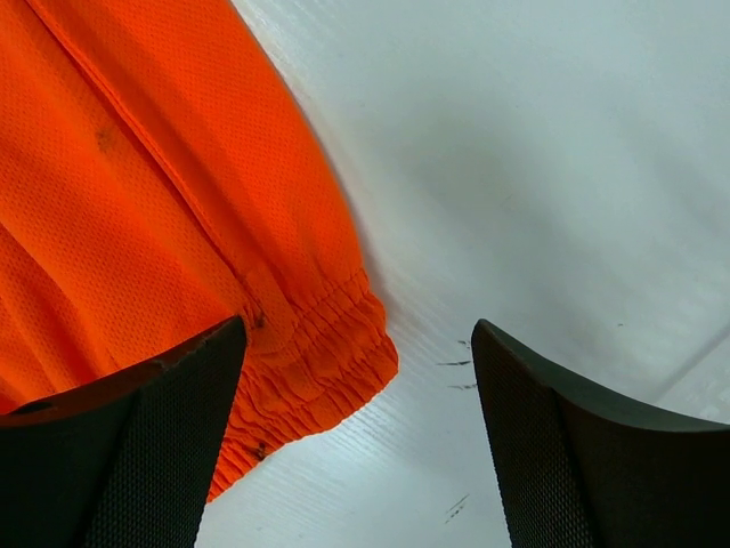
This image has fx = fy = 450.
<question>Can you see if the cloth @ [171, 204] is left of the fingertips?
A. Yes
B. No</question>
<answer>A. Yes</answer>
<question>If the gripper moves 3 cm in the direction it points, is it still short of the cloth, or not?
A. No
B. Yes</question>
<answer>B. Yes</answer>
